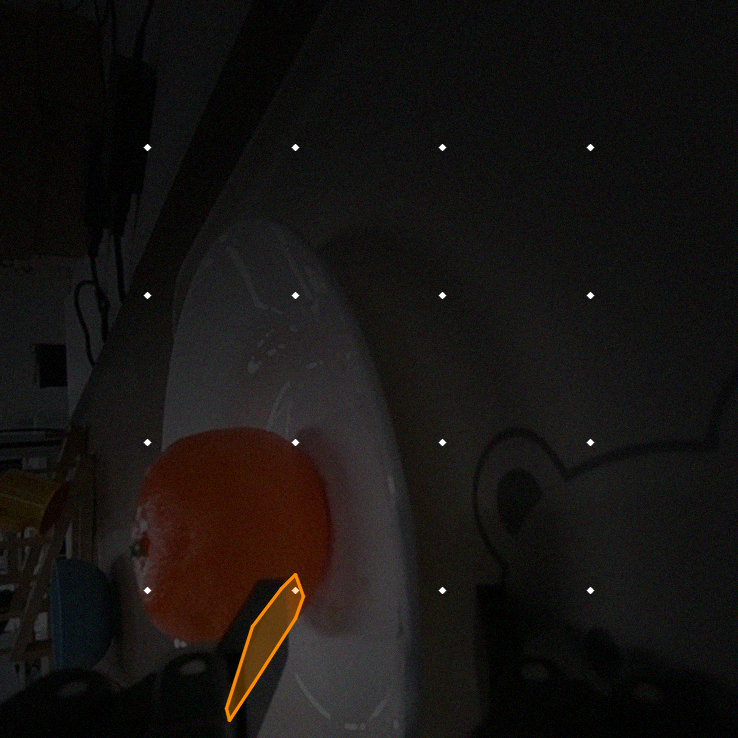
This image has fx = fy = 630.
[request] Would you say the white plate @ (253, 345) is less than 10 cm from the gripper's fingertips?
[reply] Nope.
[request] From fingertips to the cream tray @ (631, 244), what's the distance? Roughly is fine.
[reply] Looks like 11 cm.
